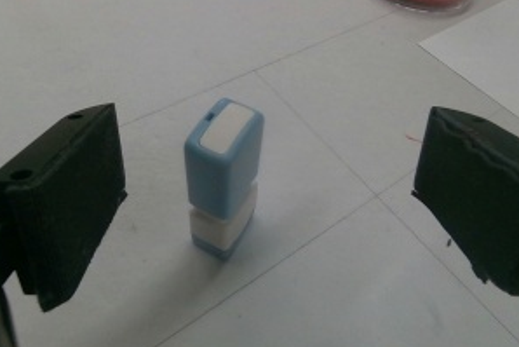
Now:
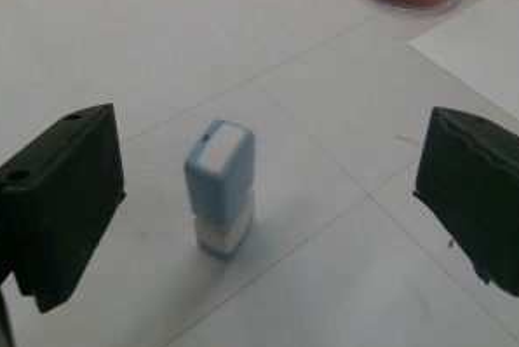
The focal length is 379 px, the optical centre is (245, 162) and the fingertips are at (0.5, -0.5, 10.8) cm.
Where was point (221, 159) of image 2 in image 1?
[226, 140]
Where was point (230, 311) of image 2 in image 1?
[225, 314]
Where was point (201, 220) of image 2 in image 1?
[198, 210]
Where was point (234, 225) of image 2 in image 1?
[234, 219]
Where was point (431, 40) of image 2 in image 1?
[441, 42]
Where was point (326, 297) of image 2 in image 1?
[329, 302]
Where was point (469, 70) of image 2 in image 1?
[480, 73]
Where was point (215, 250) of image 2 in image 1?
[211, 246]
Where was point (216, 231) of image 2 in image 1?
[215, 224]
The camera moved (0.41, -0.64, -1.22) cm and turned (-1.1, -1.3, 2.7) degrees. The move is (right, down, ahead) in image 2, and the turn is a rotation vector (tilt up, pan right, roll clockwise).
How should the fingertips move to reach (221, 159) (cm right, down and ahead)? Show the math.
Same point in image 1: (226, 140)
Lens distortion: small
Corrected for the turn = (226, 140) rotated by (1.1, 1.3, -2.7) degrees = (233, 133)
Disparity in y = 133 − 159 = -26 px
Pixels from centre = 133 − 162 = -29 px
Depth = (focal length × move down − pixels from centre × move ahead) ÷ disparity = (379 × (-0.64) − (-29) × (-1.22)) ÷ (-26) = (-242.56 − 35.38) ÷ (-26) = -277.94 ÷ (-26) = 10.7 cm
Right of the camera = (x − centre x) × depth ÷ focal length = (221 − 245) × 10.7 ÷ 379 = -0.7 cm
Down from the camera = (y − centre y) × depth ÷ focal length = (159 − 162) × 10.7 ÷ 379 = -0.1 cm
Offset = (right, down, depth) − fingertips = (-0.7, -0.1, 10.7) − (0.5, -0.5, 10.8) = (-1.2, 0.4, -0.1) cm
Is that point where the fingertips would close? yes
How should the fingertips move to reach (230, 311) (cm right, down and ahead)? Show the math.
Same point in image 1: (225, 314)
Lens distortion: small
Corrected for the turn = (225, 314) rotated by (1.1, 1.3, -2.7) degrees = (241, 306)
Disparity in x = 241 − 230 = 11 px
Pixels from centre = 241 − 245 = -4 px
Depth = (focal length × move right − pixels from centre × move ahead) ÷ disparity = (379 × 0.41 − (-4) × (-1.22)) ÷ 11 = (155.39 − 4.88) ÷ 11 = 150.51 ÷ 11 = 13.7 cm
Right of the camera = (x − centre x) × depth ÷ focal length = (230 − 245) × 13.7 ÷ 379 = -0.5 cm
Down from the camera = (y − centre y) × depth ÷ focal length = (311 − 162) × 13.7 ÷ 379 = 5.4 cm
Offset = (right, down, depth) − fingertips = (-0.5, 5.4, 13.7) − (0.5, -0.5, 10.8) = (-1.0, 5.9, 2.9) cm
Is that point where the fingertips would close? no
